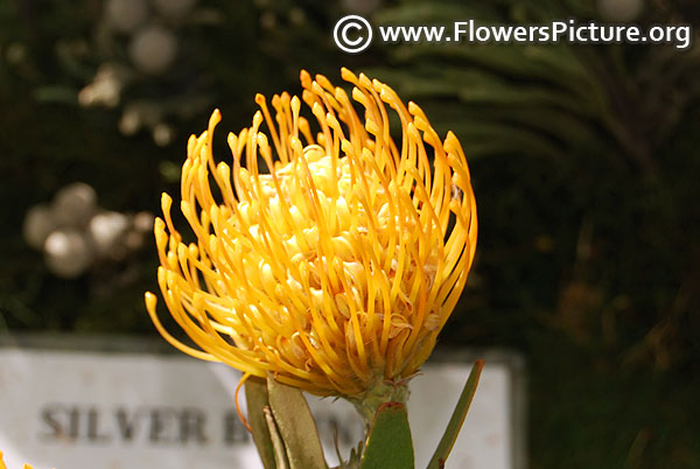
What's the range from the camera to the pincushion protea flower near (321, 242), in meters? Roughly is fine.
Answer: 0.36 m.
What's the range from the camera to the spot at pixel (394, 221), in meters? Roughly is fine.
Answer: 0.36 m.
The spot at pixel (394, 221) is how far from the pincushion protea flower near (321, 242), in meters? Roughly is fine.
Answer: 0.02 m.
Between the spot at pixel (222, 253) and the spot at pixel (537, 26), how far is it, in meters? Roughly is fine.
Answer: 0.22 m.
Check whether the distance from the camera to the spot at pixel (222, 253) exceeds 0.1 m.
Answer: Yep.
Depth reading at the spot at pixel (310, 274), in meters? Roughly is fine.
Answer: 0.37 m.
